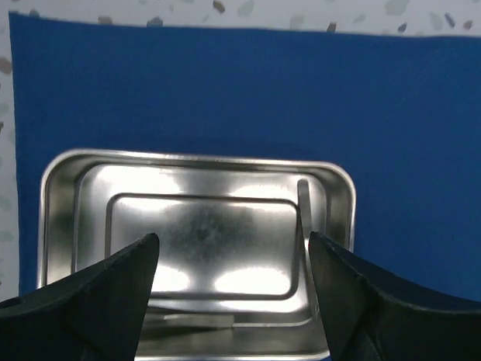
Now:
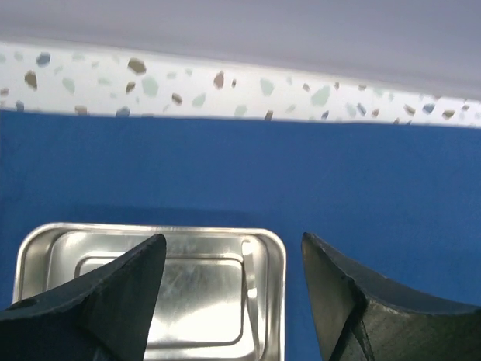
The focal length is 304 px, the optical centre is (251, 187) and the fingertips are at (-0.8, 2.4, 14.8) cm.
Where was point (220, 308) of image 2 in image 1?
[271, 257]
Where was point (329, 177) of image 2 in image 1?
[406, 105]
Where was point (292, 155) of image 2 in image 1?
[360, 77]
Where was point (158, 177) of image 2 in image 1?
[199, 100]
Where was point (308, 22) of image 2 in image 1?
out of view
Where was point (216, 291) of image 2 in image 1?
[267, 237]
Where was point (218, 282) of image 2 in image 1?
[269, 226]
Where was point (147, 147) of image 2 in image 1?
[184, 64]
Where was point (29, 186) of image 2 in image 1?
[49, 108]
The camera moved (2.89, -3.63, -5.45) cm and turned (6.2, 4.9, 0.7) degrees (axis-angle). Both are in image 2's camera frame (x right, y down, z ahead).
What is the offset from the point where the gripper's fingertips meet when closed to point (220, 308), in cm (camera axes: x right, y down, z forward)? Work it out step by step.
In image 1: (271, 257)
Lens distortion: small
With the camera's turn undone = (271, 257) rotated by (-6.2, -4.9, -0.7) degrees = (246, 292)
Parallax in x = 246 − 220 = 26 px
Pixels from centre = 246 − 251 = -5 px
Depth = (focal length × move right − pixels from centre × move ahead) ÷ parallax = (304 × 2.89 − (-5) × (-5.45)) ÷ 26 = (878.56 − 27.25) ÷ 26 = 851.31 ÷ 26 = 32.7 cm
Right of the camera ≈ -3.3 cm
Down from the camera ≈ 13.2 cm
Offset = (right, down, depth) − fingertips = (-3.3, 13.2, 32.7) − (-0.8, 2.4, 14.8) = (-2.5, 10.8, 17.9) cm
Between the fingers? no
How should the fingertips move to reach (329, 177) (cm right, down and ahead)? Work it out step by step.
In image 1: (406, 105)
Lens distortion: small
With the camera's turn undone = (406, 105) rotated by (-6.2, -4.9, -0.7) degrees = (371, 140)
Parallax in x = 371 − 329 = 42 px
Pixels from centre = 371 − 251 = 120 px
Depth = (focal length × move right − pixels from centre × move ahead) ÷ parallax = (304 × 2.89 − 120 × (-5.45)) ÷ 42 = (878.56 − (-654)) ÷ 42 = 1532.56 ÷ 42 = 36.5 cm
Right of the camera = (x − centre x) × depth ÷ focal length = (329 − 251) × 36.5 ÷ 304 = 9.4 cm
Down from the camera = (y − centre y) × depth ÷ focal length = (177 − 187) × 36.5 ÷ 304 = -1.2 cm
Offset = (right, down, depth) − fingertips = (9.4, -1.2, 36.5) − (-0.8, 2.4, 14.8) = (10.2, -3.6, 21.7) cm
Between the fingers? no
